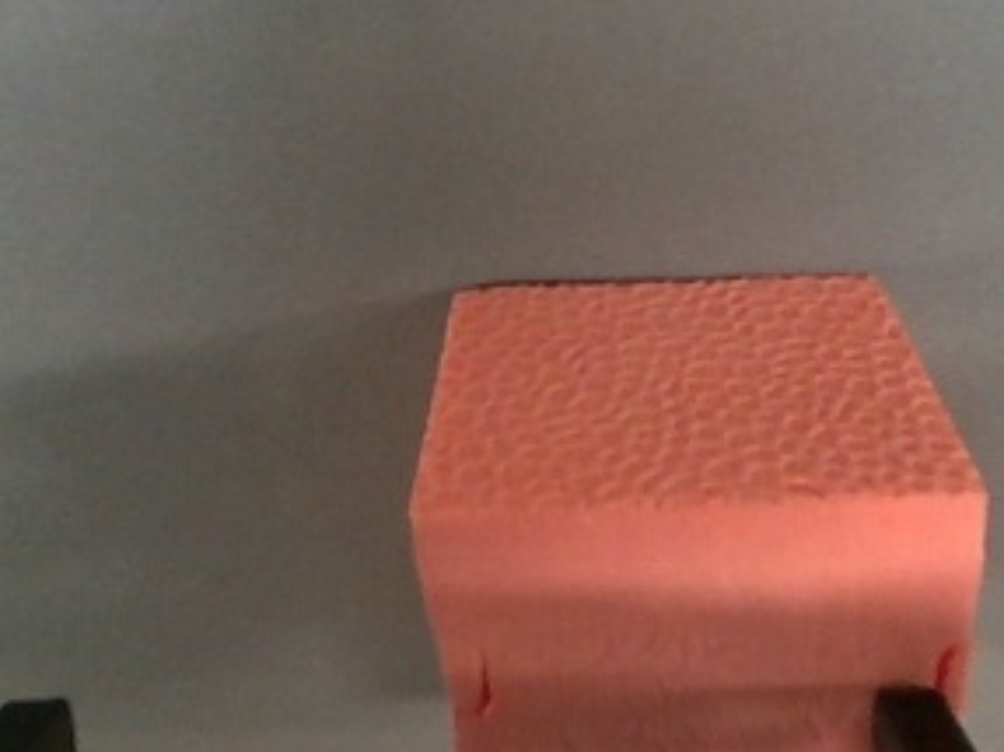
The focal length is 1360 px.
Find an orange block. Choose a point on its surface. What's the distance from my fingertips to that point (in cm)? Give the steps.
Where the fingertips would meet: at (479, 722), depth ≈ 16.4 cm
Orange block: at (704, 501), depth ≈ 14.5 cm
Ahead = object depth − fingertip depth = 14.5 − 16.4 = -1.9 cm
Right of the fingertips ≈ 2.5 cm
Down from the fingertips ≈ -3.1 cm
Total distance = √(ahead² + right² + down²) = √((-1.9)² + 2.5² + (-3.1)²) = 4.4 cm
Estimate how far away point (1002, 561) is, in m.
0.208
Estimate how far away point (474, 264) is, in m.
0.196
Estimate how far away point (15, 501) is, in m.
0.212
